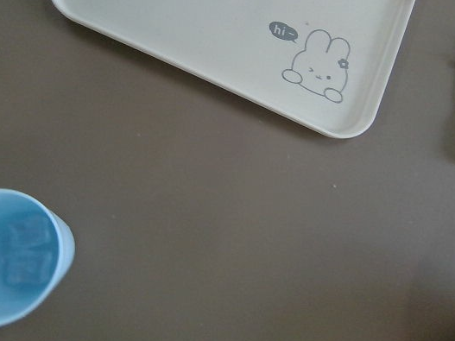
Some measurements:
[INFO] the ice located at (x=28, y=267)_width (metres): 0.031
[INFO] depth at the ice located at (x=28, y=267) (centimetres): 28.6
